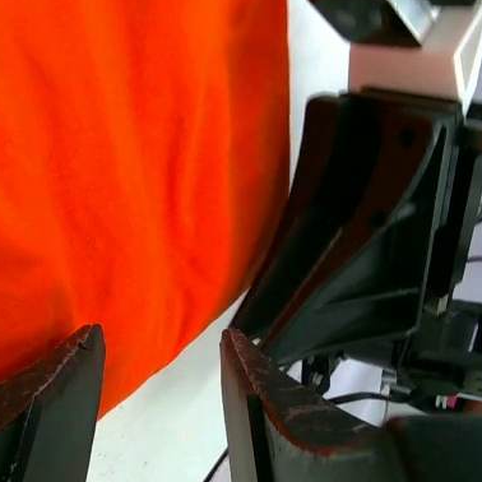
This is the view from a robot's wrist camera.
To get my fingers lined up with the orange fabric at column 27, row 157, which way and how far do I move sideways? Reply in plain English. Approximately 3.6 cm to the left.
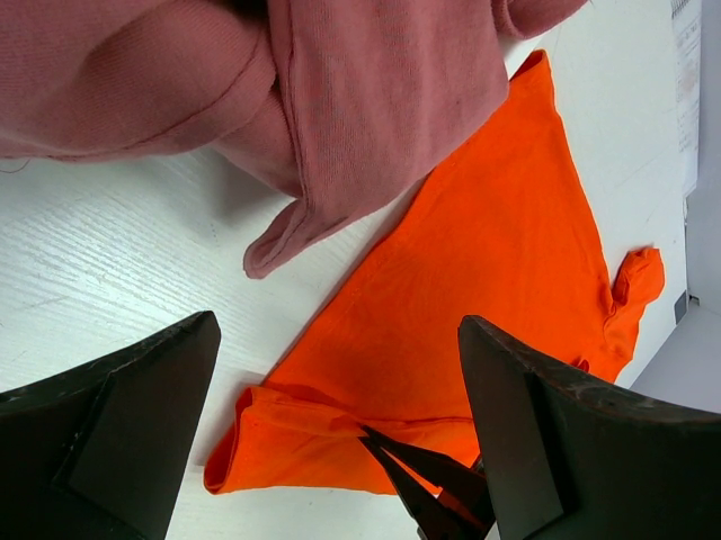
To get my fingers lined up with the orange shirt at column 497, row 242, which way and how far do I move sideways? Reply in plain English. Approximately 12.2 cm to the right.
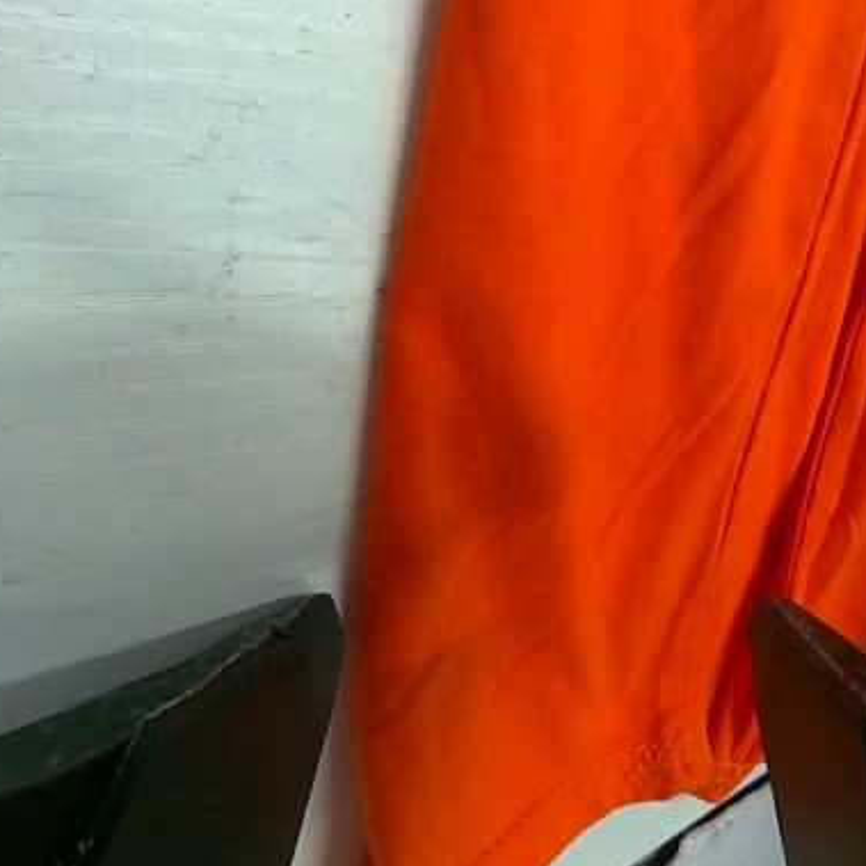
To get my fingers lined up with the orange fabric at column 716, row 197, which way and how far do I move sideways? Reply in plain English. Approximately 3.2 cm to the right.
